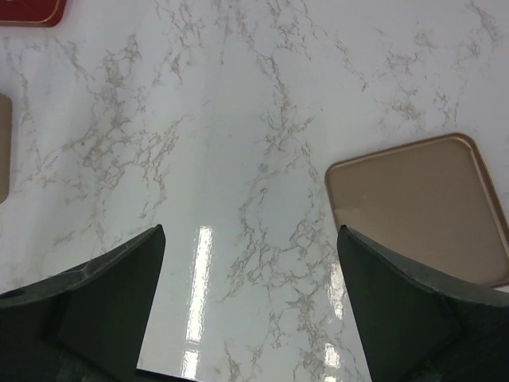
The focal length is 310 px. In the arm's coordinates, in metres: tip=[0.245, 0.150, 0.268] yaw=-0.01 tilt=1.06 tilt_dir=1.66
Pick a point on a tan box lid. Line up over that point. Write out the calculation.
Tan box lid: pixel (413, 207)
Spot straight below the gripper: (286, 245)
Offset right in the image ≈ 0.158 m
Offset up in the image ≈ 0.045 m
Image right, in the arm's axes = (cos(yaw), sin(yaw)) = (cos(-0.01), sin(-0.01)) = (1.000, -0.010)
Image up, in the arm's axes = (-sin(yaw), cos(yaw)) = (0.010, 1.000)
Move = offset right × image right + offset up × image up = 0.158 × (1.000, -0.010) + 0.045 × (0.010, 1.000) = (0.158, 0.043) m
New position = tip + move = (0.245, 0.150) + (0.158, 0.043) = (0.403, 0.193) m
Distance to move = √(0.158² + 0.043²) = 0.164 m
Lined up to begin with (within 0.02 m)? 0.164 ≥ 0.02, so no
